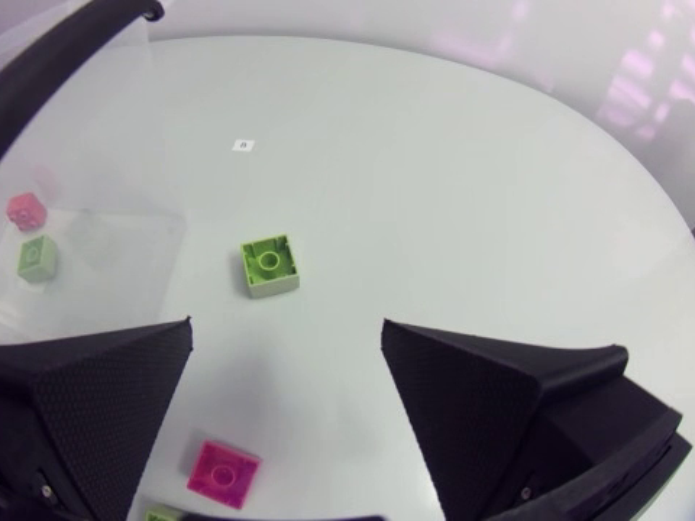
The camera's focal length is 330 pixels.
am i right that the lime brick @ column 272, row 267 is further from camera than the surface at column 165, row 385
yes

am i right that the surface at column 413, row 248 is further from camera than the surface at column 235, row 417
yes

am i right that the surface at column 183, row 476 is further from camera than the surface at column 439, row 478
yes

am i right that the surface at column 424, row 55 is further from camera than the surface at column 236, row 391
yes

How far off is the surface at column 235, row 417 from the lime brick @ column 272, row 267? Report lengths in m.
about 0.100 meters

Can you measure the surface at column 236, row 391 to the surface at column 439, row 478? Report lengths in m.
about 0.143 meters

